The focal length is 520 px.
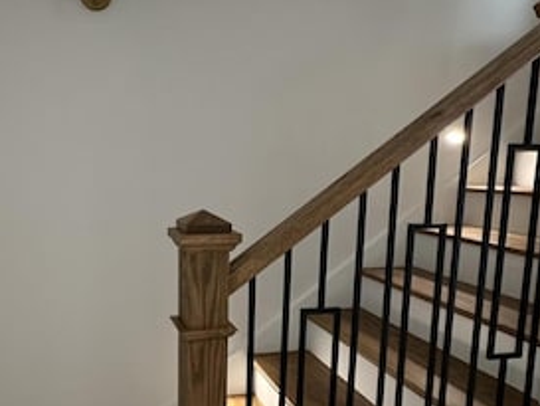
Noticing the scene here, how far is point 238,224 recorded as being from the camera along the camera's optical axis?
220 centimetres

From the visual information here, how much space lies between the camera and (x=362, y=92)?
233cm

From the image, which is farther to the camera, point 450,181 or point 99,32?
point 450,181

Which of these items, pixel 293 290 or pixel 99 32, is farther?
pixel 293 290

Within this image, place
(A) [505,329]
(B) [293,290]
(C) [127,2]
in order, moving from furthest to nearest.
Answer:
(B) [293,290]
(C) [127,2]
(A) [505,329]

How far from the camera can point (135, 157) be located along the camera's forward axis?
6.56 feet

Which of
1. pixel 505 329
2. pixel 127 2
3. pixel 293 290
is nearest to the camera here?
pixel 505 329

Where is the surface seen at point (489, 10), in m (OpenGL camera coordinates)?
(0.91, 0.82, -2.50)

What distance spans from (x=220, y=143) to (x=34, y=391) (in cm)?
126

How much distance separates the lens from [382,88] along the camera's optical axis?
93.0 inches

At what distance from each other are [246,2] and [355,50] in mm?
505

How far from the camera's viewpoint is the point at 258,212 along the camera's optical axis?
2214 millimetres

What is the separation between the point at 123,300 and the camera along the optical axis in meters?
2.03

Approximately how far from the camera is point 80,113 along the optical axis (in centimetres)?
191

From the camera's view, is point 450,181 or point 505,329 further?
point 450,181

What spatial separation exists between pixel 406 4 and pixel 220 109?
92 centimetres

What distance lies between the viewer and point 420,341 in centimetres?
199

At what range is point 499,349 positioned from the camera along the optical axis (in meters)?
1.66

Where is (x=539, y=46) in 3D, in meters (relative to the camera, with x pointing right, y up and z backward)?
(0.58, 0.34, -1.30)

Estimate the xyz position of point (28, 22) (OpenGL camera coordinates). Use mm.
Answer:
(-893, 654, -1823)

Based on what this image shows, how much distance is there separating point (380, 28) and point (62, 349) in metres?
1.88

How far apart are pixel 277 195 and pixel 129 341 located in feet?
2.86

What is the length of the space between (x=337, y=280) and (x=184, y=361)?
53.9 inches
